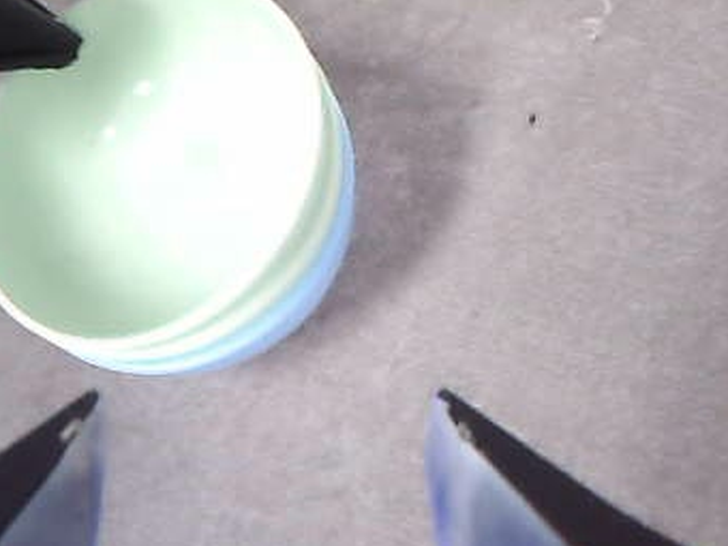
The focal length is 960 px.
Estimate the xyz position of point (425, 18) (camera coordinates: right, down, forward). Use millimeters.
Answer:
(26, -109, 412)

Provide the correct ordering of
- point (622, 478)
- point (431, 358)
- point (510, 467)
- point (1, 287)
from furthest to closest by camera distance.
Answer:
point (431, 358) > point (622, 478) > point (1, 287) > point (510, 467)

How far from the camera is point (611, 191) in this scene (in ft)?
1.218

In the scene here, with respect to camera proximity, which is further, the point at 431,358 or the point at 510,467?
the point at 431,358

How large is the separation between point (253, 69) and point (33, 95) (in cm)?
8.2

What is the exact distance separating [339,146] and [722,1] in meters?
0.176

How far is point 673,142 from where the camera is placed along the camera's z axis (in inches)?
14.68

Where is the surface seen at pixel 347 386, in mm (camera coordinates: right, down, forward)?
(-6, 43, 365)

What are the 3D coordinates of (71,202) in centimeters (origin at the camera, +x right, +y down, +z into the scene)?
(-11.1, -2.7, 35.8)

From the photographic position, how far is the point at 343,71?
1.348 feet

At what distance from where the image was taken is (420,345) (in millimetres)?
365

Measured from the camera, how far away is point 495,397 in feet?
1.162

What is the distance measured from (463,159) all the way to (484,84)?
0.112 ft

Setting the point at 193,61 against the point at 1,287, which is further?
the point at 193,61

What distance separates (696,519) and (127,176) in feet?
0.771

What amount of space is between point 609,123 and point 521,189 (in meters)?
0.042

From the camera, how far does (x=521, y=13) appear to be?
1.323 feet

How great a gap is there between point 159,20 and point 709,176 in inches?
8.23

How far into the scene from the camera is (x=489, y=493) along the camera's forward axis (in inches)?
4.26

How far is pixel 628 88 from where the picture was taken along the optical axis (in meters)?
0.383

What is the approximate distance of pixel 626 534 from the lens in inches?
3.80

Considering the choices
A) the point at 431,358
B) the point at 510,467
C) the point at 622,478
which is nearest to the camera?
the point at 510,467

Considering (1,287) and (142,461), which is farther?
(142,461)
